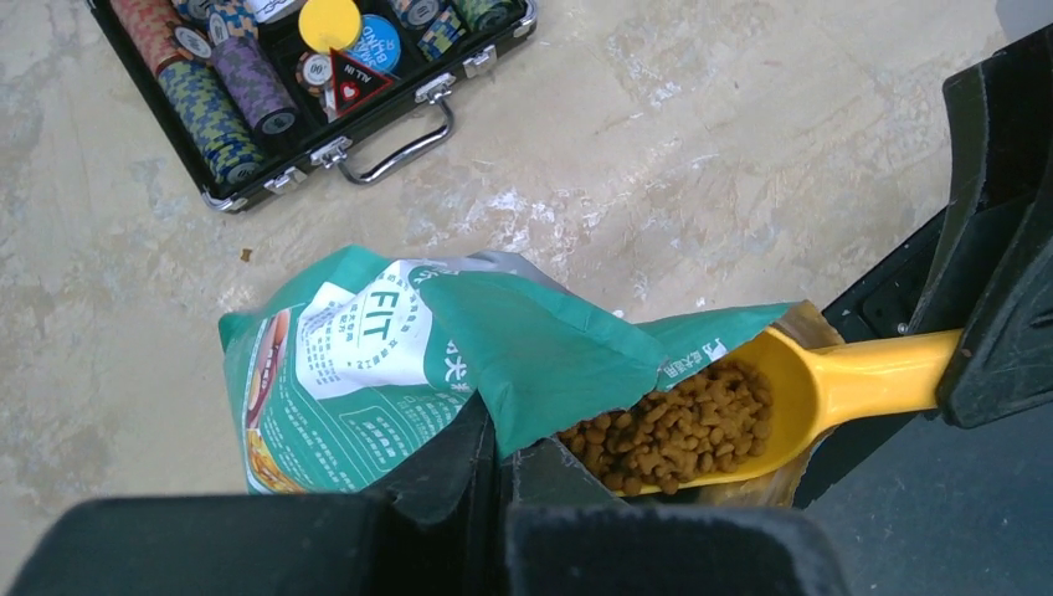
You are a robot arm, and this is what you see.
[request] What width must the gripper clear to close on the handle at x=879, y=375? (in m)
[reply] 0.023 meters
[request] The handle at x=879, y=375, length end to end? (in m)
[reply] 0.039 meters
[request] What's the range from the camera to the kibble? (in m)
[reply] 0.184 meters
